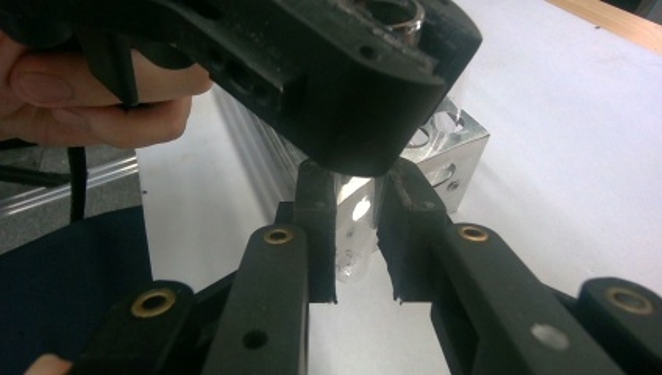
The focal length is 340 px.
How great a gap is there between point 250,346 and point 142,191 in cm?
25.7

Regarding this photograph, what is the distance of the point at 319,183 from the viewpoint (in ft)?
0.280

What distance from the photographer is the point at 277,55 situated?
6.2 cm

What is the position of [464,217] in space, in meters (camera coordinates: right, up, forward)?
(0.092, -0.021, 0.232)

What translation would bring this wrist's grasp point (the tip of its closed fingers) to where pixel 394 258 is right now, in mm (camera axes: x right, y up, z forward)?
(7, -12, -26)

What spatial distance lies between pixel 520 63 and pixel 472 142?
22.5 cm

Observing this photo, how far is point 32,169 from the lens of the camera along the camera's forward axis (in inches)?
44.03

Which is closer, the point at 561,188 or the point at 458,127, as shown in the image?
the point at 458,127

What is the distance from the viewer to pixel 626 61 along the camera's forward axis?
33.2cm

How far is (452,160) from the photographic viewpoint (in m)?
0.182

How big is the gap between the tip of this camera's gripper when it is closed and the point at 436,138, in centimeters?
8.8

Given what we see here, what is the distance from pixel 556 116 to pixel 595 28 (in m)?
0.174

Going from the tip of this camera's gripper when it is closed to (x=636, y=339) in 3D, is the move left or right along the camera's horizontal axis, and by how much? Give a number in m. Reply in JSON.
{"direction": "right", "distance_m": 0.038}

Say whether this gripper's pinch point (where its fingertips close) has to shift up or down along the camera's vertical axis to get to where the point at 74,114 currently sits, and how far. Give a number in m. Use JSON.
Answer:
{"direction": "up", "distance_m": 0.033}

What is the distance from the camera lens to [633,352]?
0.052 meters

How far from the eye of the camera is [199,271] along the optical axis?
0.723ft

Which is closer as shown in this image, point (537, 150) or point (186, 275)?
point (186, 275)

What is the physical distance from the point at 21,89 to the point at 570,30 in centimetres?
47.6

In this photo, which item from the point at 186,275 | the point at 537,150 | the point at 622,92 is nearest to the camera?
the point at 186,275

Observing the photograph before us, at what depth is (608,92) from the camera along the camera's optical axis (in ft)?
0.998

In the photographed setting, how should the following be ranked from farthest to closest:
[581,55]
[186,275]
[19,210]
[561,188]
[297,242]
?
[19,210] → [581,55] → [561,188] → [186,275] → [297,242]

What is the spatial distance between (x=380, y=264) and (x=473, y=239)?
5.78 inches

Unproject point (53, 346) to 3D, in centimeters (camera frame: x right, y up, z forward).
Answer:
(-20.0, -11.5, 24.4)

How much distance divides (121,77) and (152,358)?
0.258 feet

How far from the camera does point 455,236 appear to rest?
7.4 centimetres

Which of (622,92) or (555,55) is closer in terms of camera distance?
(622,92)

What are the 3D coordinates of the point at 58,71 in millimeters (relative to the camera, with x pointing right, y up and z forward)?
(-87, 37, 107)
